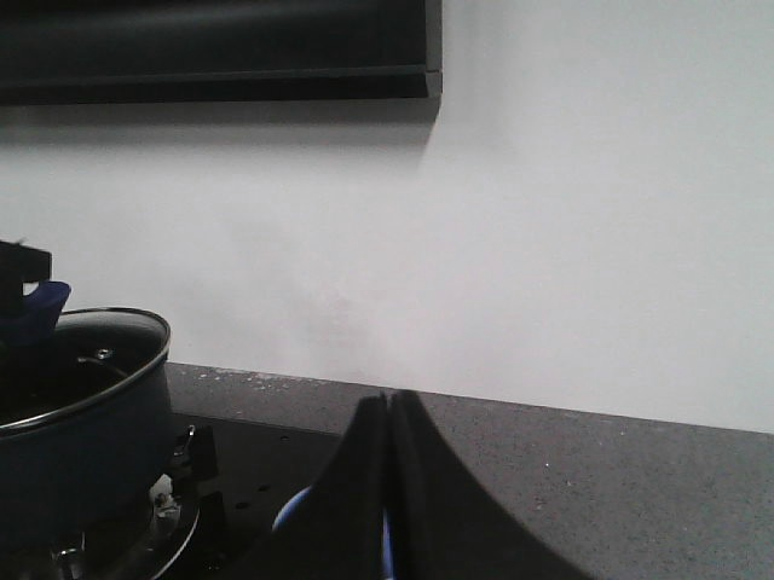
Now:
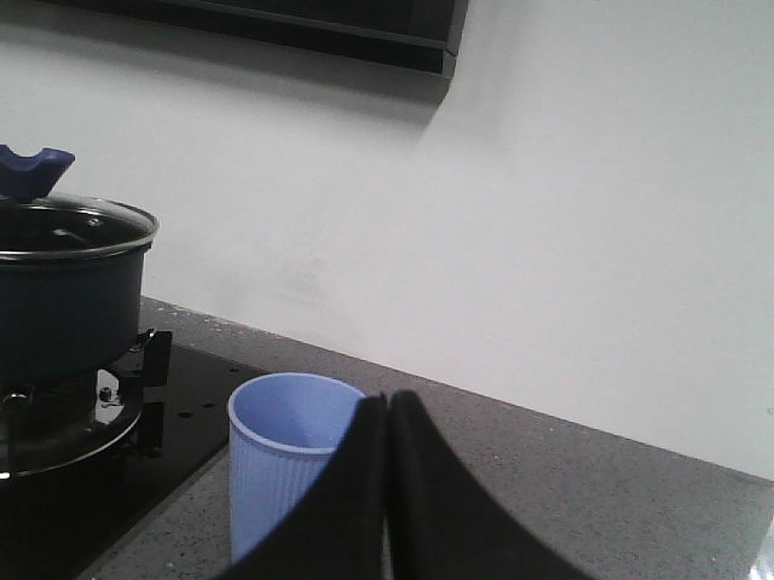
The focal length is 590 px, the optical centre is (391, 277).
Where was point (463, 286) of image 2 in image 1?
[500, 301]
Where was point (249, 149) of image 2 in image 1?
[251, 204]
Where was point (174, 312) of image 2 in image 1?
[217, 376]
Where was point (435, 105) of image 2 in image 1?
[431, 122]
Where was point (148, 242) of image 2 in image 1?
[164, 354]
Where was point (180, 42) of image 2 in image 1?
[158, 111]
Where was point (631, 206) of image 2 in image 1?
[665, 186]
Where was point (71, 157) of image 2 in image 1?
[67, 289]
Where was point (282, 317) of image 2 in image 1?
[322, 361]
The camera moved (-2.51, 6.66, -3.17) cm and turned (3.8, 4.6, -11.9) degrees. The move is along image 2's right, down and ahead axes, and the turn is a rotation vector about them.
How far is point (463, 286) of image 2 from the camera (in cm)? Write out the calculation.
In image 1: (500, 301)
Lens distortion: small
Without the rotation = (500, 301) rotated by (-3.8, -4.6, 11.9) degrees = (441, 357)
Disparity in y = 357 - 286 = 71 px
Pixels from centre = 357 - 277 = 80 px
Depth = (focal length · move down - pixels from centre · move ahead) / disparity = (590 · 6.66 - 80 · (-3.17)) / 71 = (3929.4 - (-253.6)) / 71 = 4183 / 71 = 58.9 cm
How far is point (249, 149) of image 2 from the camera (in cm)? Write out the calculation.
In image 1: (251, 204)
Lens distortion: small
Without the rotation = (251, 204) rotated by (-3.8, -4.6, 11.9) degrees = (216, 210)
Disparity in y = 210 - 149 = 61 px
Pixels from centre = 210 - 277 = -67 px
Depth = (focal length · move down - pixels from centre · move ahead) / disparity = (590 · 6.66 - (-67) · (-3.17)) / 61 = (3929.4 - 212.39) / 61 = 3717.01 / 61 = 60.9 cm
